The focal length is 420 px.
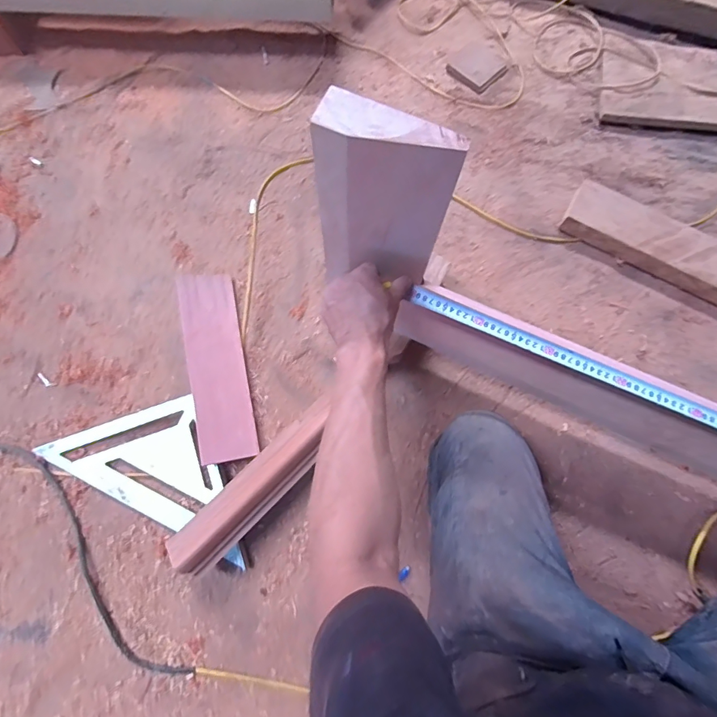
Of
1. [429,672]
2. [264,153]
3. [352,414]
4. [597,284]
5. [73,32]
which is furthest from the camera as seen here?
[73,32]

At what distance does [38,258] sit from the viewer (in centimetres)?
83.6

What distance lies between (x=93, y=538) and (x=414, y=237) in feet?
2.264

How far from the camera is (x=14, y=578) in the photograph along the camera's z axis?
67.8 cm

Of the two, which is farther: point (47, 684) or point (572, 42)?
point (572, 42)

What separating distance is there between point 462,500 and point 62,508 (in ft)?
2.157

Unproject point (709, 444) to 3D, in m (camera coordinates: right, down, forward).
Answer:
(0.482, 0.118, 0.574)

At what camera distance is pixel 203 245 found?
0.847 metres

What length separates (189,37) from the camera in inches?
39.64

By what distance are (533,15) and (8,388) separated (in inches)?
54.09

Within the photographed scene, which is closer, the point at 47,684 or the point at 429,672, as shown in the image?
the point at 429,672

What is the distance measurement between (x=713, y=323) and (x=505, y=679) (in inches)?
29.72

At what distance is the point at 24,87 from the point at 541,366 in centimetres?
125.2

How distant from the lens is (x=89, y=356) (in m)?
0.779

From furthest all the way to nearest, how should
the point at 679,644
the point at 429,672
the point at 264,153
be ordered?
the point at 264,153, the point at 679,644, the point at 429,672

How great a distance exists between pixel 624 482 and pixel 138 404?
0.854 m

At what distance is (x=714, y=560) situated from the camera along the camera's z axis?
0.662m

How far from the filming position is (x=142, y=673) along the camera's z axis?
645 mm

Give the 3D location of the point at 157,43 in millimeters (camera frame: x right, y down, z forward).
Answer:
(-476, -747, 1007)

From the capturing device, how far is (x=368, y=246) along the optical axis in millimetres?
505

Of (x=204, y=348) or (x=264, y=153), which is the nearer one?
(x=204, y=348)

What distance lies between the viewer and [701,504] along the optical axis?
2.292ft

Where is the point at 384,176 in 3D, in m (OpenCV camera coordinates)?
(0.025, -0.174, 0.403)
